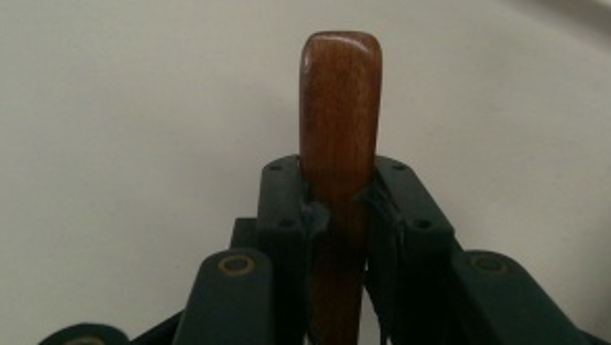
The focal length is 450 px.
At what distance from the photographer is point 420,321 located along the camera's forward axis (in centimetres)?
7.8

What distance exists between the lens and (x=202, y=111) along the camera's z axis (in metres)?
0.162

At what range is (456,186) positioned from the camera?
5.62 inches

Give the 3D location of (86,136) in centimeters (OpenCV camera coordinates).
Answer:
(-8.5, -1.4, 17.2)

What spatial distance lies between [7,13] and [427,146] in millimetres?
177

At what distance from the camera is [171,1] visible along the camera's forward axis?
167mm

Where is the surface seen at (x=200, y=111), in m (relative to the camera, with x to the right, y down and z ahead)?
(-0.038, -0.022, 0.162)

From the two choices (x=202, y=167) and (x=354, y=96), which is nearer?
(x=354, y=96)

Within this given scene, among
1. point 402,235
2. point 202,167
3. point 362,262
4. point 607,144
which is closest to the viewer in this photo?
point 402,235

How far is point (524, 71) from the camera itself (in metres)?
0.139

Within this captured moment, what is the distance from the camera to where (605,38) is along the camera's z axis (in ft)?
0.434

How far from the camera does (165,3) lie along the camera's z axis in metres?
0.167

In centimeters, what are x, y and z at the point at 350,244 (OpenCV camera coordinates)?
(0.9, 1.5, 9.6)

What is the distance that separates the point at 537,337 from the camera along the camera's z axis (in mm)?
56

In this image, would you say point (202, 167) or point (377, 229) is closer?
point (377, 229)

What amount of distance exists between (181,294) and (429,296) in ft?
0.356

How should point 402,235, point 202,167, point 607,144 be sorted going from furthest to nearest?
point 202,167 → point 607,144 → point 402,235

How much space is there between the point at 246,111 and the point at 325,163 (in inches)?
2.88

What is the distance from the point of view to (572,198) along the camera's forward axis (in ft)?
0.445

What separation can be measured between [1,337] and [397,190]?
0.177 meters

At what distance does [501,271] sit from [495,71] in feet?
0.290

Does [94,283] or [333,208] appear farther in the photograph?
[94,283]
